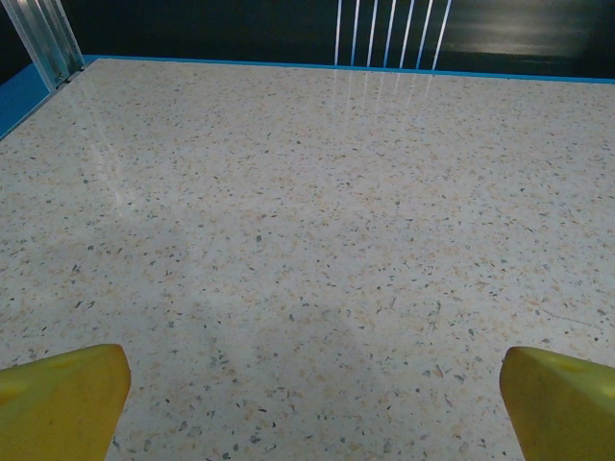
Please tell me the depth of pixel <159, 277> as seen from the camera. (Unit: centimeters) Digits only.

20.6

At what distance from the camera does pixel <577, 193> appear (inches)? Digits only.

10.2

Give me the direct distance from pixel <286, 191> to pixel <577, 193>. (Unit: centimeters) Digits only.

20.3

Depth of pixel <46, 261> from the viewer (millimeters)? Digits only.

212

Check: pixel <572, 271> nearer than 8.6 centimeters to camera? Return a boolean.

False

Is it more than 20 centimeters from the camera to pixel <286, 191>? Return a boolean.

True

